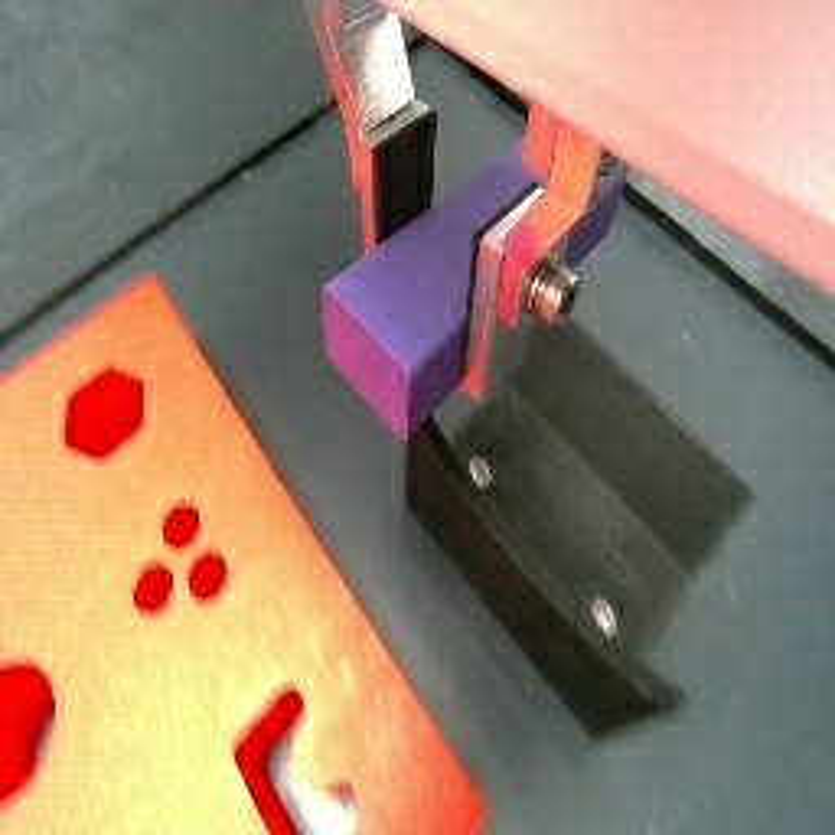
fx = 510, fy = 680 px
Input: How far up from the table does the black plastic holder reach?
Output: Approximately 67 millimetres
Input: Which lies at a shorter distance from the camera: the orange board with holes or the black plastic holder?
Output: The orange board with holes
